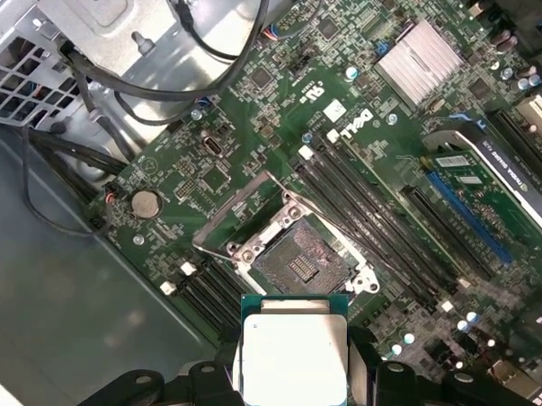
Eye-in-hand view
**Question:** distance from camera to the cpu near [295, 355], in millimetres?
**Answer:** 146 millimetres

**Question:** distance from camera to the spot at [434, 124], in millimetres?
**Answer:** 261 millimetres

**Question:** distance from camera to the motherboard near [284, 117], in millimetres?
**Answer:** 260 millimetres

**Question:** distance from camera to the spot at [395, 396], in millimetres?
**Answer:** 96 millimetres

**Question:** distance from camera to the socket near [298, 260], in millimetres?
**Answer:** 267 millimetres

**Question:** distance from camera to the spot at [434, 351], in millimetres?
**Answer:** 273 millimetres

